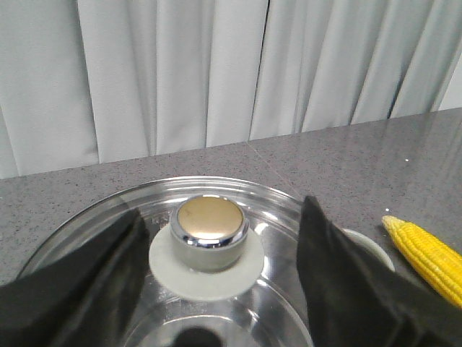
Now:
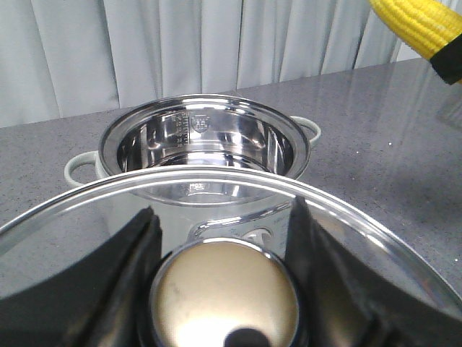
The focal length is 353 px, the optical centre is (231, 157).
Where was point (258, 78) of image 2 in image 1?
[277, 127]
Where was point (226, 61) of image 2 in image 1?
[238, 107]
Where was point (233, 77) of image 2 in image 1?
[246, 127]
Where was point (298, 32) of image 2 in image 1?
[328, 76]
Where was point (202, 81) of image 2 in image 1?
[207, 130]
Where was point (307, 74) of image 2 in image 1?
[335, 123]
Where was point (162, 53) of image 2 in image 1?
[158, 97]
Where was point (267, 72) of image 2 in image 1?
[287, 121]
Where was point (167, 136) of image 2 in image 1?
hidden
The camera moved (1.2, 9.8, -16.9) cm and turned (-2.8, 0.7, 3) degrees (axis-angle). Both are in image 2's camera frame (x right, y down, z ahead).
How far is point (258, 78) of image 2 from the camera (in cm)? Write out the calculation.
Same point in image 1: (277, 127)
Lens distortion: small
With the camera's turn undone = (277, 127) rotated by (2.8, -0.7, -3) degrees = (271, 107)
Parallax in y = 107 - 78 = 29 px
Pixels from centre = 107 - 157 = -50 px
Depth = (focal length · move down - pixels from centre · move ahead) / parallax = (353 · 9.8 - (-50) · (-16.9)) / 29 = (3459.4 - 845) / 29 = 2614.4 / 29 = 90.2 cm
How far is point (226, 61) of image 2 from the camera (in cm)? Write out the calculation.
Same point in image 1: (238, 107)
Lens distortion: small
With the camera's turn undone = (238, 107) rotated by (2.8, -0.7, -3) degrees = (231, 89)
Parallax in y = 89 - 61 = 28 px
Pixels from centre = 89 - 157 = -68 px
Depth = (focal length · move down - pixels from centre · move ahead) / parallax = (353 · 9.8 - (-68) · (-16.9)) / 28 = (3459.4 - 1149.2) / 28 = 2310.2 / 28 = 82.5 cm
